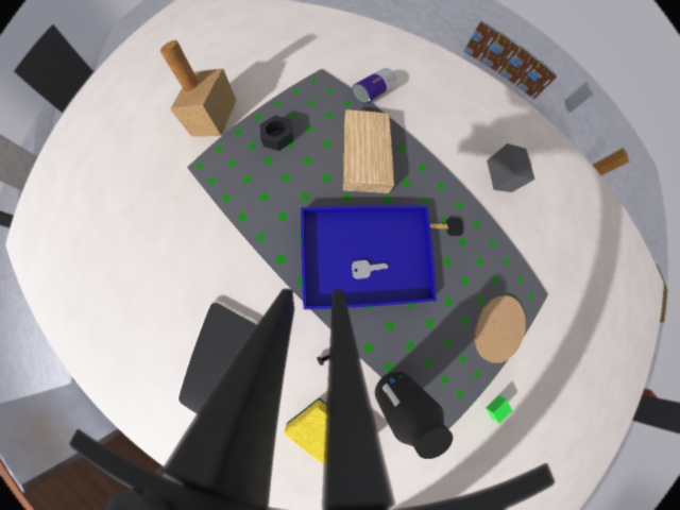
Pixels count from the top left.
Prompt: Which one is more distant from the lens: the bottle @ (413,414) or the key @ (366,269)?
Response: key

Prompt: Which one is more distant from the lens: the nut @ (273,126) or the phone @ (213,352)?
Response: nut

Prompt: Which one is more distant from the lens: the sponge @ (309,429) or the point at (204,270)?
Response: point at (204,270)

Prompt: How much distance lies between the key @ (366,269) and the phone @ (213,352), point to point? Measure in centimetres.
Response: 19.7

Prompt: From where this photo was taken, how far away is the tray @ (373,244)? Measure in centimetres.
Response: 27.6

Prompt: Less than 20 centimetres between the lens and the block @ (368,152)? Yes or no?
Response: no

